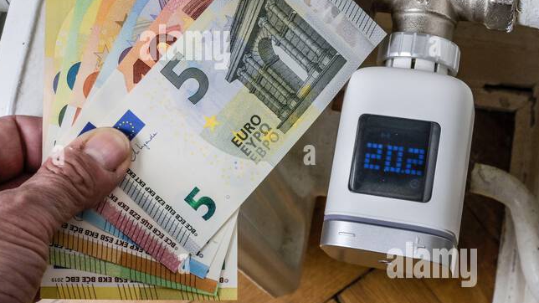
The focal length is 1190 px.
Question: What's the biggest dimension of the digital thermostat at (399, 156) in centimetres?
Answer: 8.7

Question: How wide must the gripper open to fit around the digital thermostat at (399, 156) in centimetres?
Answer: 4.9

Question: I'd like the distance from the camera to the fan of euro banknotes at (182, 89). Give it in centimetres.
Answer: 45.8

